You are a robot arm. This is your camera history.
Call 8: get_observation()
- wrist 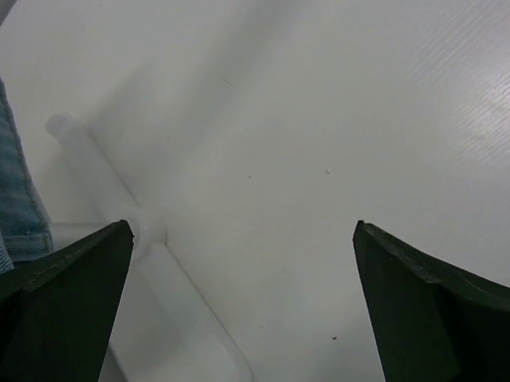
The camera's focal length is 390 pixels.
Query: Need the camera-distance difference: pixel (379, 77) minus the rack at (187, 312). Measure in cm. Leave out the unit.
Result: -6.0
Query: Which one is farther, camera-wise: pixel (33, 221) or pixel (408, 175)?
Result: pixel (408, 175)
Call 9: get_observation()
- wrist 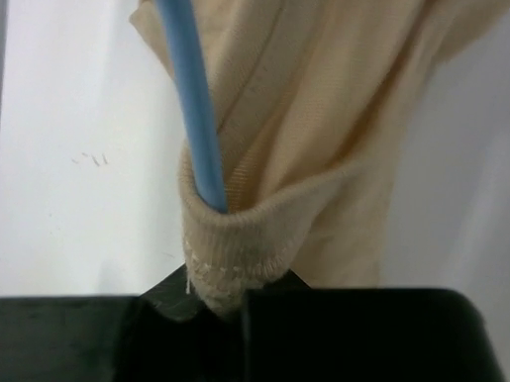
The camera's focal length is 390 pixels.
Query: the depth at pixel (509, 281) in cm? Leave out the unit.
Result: 26.6
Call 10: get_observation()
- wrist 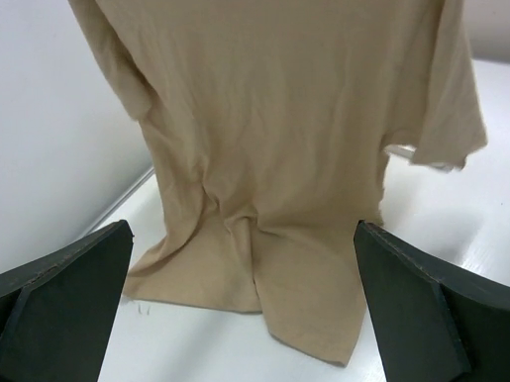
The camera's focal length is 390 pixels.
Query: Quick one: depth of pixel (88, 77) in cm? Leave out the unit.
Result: 70.1
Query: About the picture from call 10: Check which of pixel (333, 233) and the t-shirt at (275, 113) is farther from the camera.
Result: pixel (333, 233)
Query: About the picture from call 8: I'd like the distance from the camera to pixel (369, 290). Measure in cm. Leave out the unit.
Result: 13.1
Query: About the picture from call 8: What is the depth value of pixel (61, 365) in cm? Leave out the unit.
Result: 9.8
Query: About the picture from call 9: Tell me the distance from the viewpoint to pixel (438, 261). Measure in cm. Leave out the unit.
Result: 28.8
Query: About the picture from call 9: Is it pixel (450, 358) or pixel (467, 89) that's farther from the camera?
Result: pixel (467, 89)
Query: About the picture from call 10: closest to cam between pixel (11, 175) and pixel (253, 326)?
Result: pixel (253, 326)
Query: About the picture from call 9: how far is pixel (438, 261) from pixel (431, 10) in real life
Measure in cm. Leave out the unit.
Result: 17.5
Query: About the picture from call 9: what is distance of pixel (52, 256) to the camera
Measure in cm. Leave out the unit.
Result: 53.8
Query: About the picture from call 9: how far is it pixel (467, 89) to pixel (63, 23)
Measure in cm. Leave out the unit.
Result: 45.6
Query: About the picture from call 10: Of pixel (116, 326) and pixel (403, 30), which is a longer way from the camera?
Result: pixel (116, 326)
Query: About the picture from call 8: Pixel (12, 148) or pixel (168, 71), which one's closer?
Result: pixel (12, 148)
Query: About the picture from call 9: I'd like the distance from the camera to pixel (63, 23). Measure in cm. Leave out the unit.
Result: 47.2
